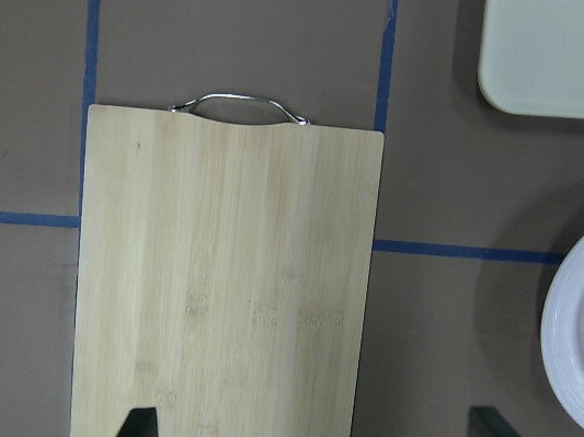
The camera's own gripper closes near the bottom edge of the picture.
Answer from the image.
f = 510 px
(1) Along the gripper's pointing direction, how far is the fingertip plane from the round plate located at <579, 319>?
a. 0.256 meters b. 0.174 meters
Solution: a. 0.256 meters
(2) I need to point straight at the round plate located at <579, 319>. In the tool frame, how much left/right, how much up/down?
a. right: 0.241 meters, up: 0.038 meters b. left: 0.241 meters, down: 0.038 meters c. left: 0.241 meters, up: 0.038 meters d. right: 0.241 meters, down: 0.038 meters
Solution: d. right: 0.241 meters, down: 0.038 meters
